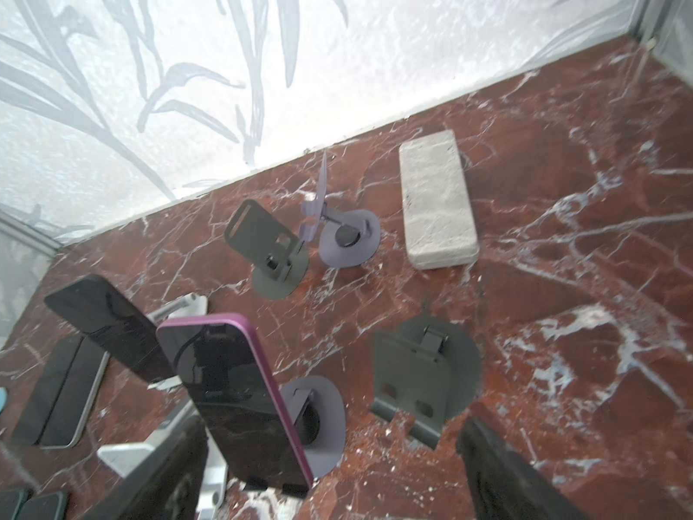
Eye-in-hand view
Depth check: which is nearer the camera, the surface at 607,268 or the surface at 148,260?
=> the surface at 607,268
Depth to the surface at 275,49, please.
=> 0.418 m
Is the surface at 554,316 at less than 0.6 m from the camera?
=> yes
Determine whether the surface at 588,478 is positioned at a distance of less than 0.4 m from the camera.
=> yes
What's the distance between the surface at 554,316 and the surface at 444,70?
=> 0.368 m
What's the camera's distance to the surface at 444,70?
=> 0.452 m
